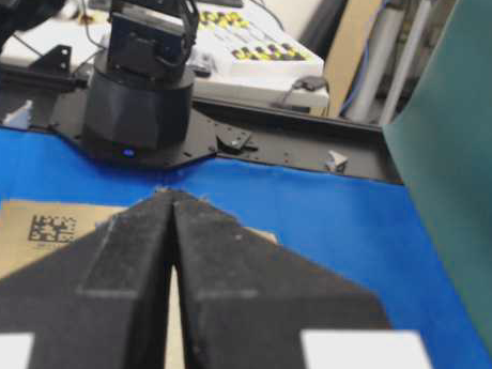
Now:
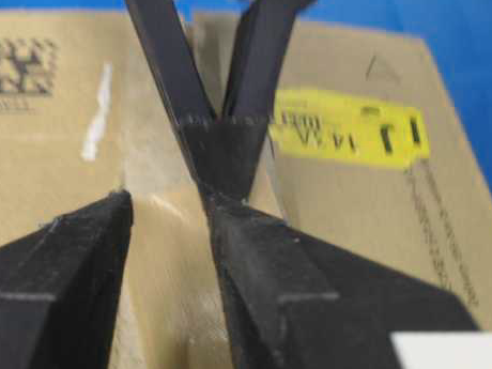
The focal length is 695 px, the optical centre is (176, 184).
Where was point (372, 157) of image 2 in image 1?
hidden
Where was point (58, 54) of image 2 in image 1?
[76, 224]
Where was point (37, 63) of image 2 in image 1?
[65, 228]
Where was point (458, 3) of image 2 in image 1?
[323, 232]
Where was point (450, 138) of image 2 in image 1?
hidden
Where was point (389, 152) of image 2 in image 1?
hidden
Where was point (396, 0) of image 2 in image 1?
[282, 227]
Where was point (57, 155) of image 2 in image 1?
hidden
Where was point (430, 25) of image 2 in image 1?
[303, 243]
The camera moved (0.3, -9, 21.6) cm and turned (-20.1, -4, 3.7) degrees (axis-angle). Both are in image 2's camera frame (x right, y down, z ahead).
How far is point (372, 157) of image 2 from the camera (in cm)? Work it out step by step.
Same point in image 1: hidden, so can't triangulate
Depth ≈ 24.0 cm
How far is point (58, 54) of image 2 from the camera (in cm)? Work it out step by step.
Same point in image 1: (76, 224)
Lens distortion: small
Without the rotation = (76, 224) rotated by (20.1, 4, -3.7) degrees = (117, -20)
Shift in y = -20 - 54 = -74 px
Pixels from centre = -20 - 184 = -204 px
Depth = (focal length * move down - pixels from centre * move ahead) / shift = (695 * (-9) - (-204) * 21.6) / (-74) = (-6255 - (-4406.4)) / (-74) = -1848.6 / (-74) = 25.0 cm
